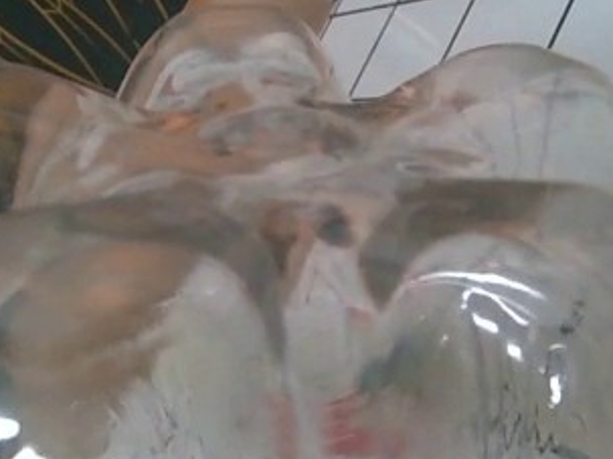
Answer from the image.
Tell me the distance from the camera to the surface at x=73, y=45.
74.6 centimetres
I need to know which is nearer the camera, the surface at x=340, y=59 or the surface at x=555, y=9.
The surface at x=555, y=9
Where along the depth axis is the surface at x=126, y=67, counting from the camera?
77.4 centimetres
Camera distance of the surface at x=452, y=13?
63.4 centimetres
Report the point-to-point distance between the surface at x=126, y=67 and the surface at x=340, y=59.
21.2 centimetres
